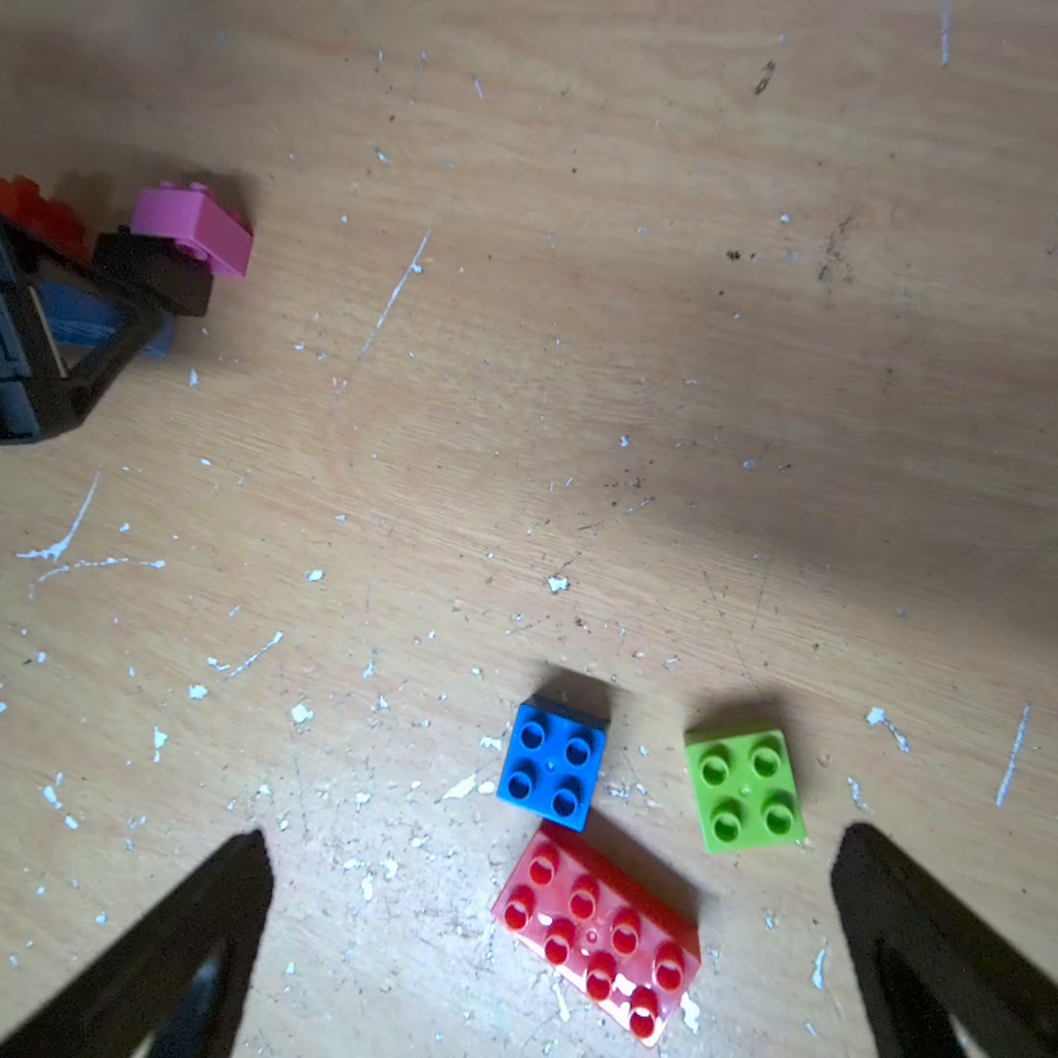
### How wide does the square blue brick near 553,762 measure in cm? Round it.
Roughly 3 centimetres.

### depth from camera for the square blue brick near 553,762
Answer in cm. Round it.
Depth: 21 centimetres.

